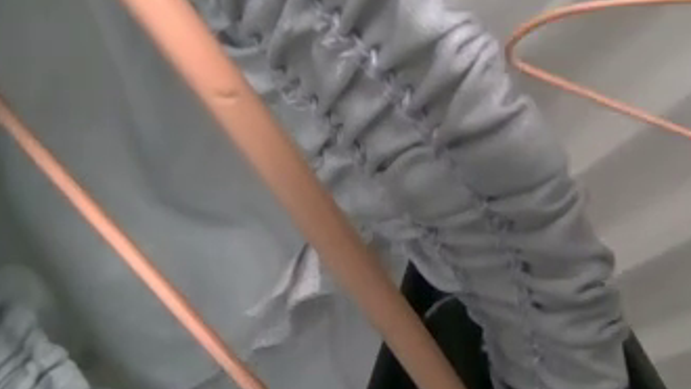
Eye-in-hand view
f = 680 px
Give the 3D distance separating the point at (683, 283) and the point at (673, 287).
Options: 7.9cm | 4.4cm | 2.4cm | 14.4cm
2.4cm
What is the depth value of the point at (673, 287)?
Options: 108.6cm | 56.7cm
108.6cm
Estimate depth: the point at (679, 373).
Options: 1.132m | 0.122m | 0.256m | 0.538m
1.132m
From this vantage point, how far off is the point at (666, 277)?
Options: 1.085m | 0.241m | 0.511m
1.085m
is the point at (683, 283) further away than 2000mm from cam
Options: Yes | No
No
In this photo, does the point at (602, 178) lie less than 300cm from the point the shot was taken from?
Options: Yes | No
Yes
